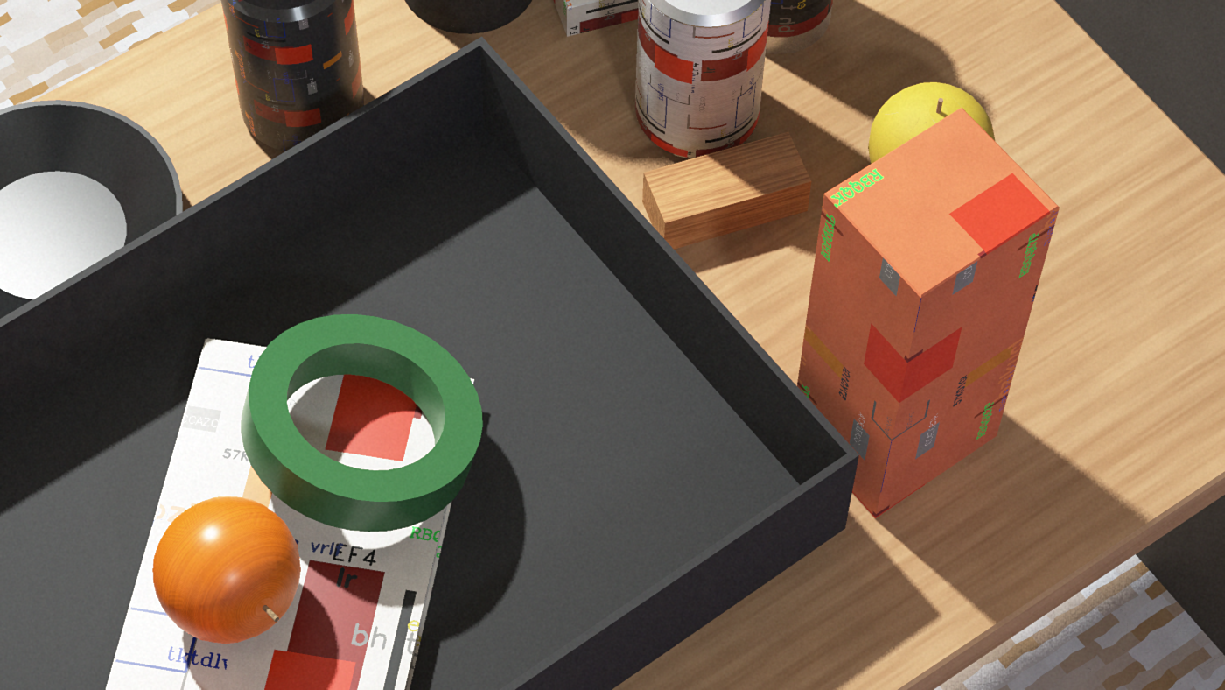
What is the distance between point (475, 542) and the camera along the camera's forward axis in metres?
1.33

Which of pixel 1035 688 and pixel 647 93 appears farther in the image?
pixel 1035 688

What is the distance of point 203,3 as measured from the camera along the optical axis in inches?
94.52

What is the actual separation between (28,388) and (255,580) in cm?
19.6

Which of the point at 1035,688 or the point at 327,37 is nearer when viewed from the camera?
the point at 327,37

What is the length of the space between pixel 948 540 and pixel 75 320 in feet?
1.44

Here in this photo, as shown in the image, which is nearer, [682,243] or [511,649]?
[511,649]

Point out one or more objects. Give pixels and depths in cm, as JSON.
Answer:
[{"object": "box", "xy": [922, 304], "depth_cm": 117.4}]

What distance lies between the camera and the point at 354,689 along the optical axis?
1.27m

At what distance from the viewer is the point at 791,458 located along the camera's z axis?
1.34 m

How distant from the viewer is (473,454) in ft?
4.27

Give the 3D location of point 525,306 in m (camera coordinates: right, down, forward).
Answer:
(-0.044, -0.019, 1.400)

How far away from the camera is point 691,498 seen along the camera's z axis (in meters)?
1.35

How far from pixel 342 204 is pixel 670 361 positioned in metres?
0.19

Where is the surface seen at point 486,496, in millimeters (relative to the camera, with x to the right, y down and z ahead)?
(-62, 74, 1345)

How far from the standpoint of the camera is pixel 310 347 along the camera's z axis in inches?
51.91

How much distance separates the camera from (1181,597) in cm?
210.9

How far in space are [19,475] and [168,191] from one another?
168mm
